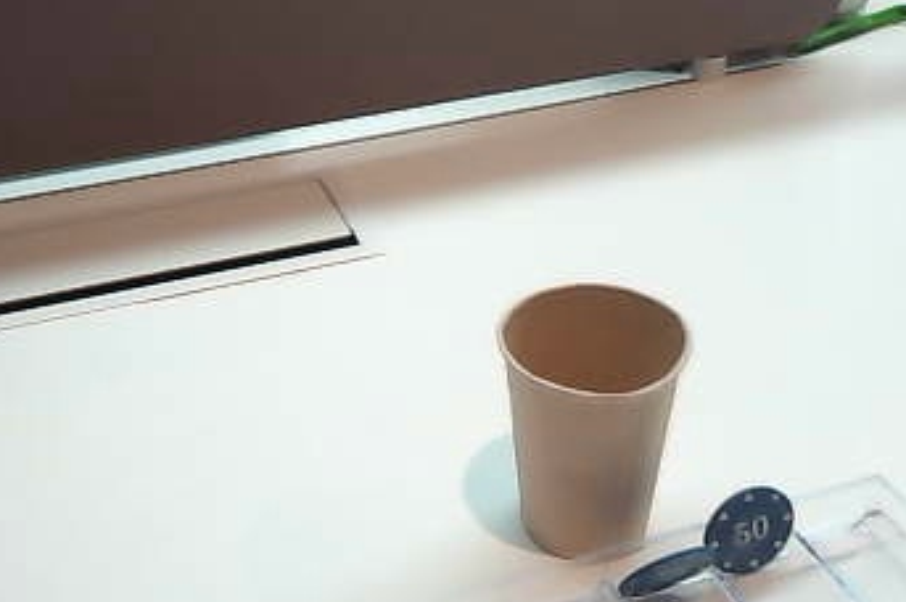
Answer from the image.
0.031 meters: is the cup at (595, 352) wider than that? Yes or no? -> yes
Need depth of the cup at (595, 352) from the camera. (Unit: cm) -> It's roughly 49.4 centimeters from the lens.
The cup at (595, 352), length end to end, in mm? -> About 105 millimeters.
